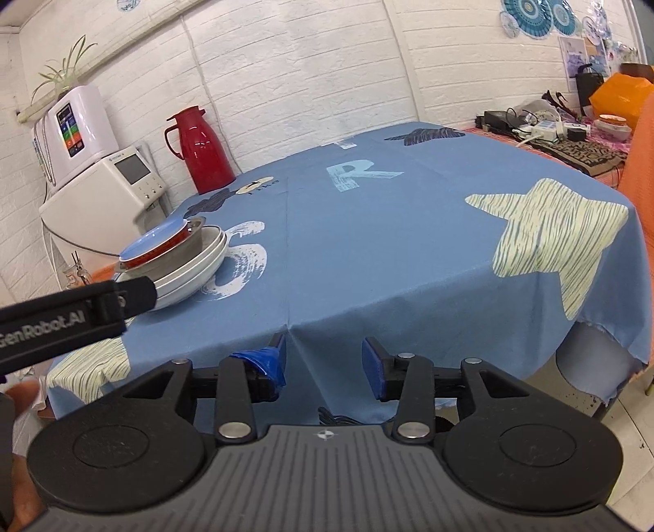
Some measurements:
how far away is pixel (x=442, y=50) from the camera in this shot
[A] 84.7 centimeters [B] 23.9 centimeters [C] 45.0 centimeters [D] 159.5 centimeters
Answer: A
what is distance between pixel (x=511, y=244) and pixel (x=482, y=63)
[A] 58.7 centimeters [B] 107.3 centimeters [C] 32.1 centimeters
Answer: B
how far is pixel (x=210, y=101) from pixel (x=478, y=107) in real life
[A] 147.3 centimeters [B] 67.1 centimeters [C] 99.4 centimeters [D] 218.2 centimeters
Answer: C
What's the distance to pixel (x=312, y=165) from the camera position?
[A] 191.2 centimeters [B] 75.3 centimeters [C] 120.0 centimeters
Answer: B
Which is the far one, pixel (x=482, y=63) or pixel (x=403, y=269)?
[A] pixel (x=403, y=269) [B] pixel (x=482, y=63)
Answer: B
What's the distance from my viewpoint to pixel (x=511, y=244)?
[A] 37.1 centimeters [B] 24.8 centimeters
Answer: B
Please compute the straight-line distance between pixel (x=442, y=50) and pixel (x=403, y=269).
[A] 372.1 centimeters [B] 55.0 centimeters [C] 104.0 centimeters [D] 196.7 centimeters
Answer: C
How far from the camera would you say pixel (x=210, y=101) is?
[A] 160.9 centimeters [B] 49.1 centimeters [C] 88.9 centimeters
Answer: C
